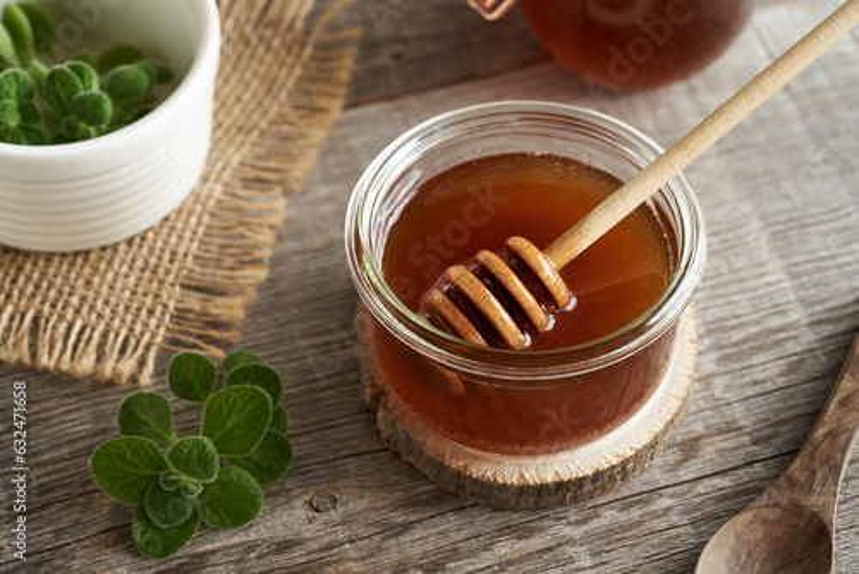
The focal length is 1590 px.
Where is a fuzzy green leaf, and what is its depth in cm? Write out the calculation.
Pixel: (127, 468)
Edges: (93, 475), (165, 461)
Apparent size = √((165 - 93)² + (475 - 461)²) = 73 px
True size ≈ 2.1 cm
Distance from the camera = focal length × true size / apparent size = 1590 × 2.1 / 73 = 45.7 cm
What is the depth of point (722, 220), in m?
0.524
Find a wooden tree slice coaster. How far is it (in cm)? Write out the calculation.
Pixel: (533, 470)
Edges: (385, 442), (670, 435)
Apparent size = √((670 - 385)² + (442 - 435)²) = 285 px
True size ≈ 8.2 cm
Distance from the camera = focal length × true size / apparent size = 1590 × 8.2 / 285 = 45.7 cm
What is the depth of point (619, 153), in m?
0.471
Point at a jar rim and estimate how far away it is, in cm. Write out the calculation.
Pixel: (505, 356)
Edges: (347, 225), (701, 274)
Apparent size = √((701 - 347)² + (274 - 225)²) = 357 px
True size ≈ 9.8 cm
Distance from the camera = focal length × true size / apparent size = 1590 × 9.8 / 357 = 43.6 cm
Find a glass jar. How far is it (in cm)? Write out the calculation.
Pixel: (517, 377)
Edges: (483, 105), (545, 452)
Apparent size = √((545 - 483)² + (452 - 105)²) = 352 px
True size ≈ 9.9 cm
Distance from the camera = focal length × true size / apparent size = 1590 × 9.9 / 352 = 44.7 cm
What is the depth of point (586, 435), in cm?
45.5
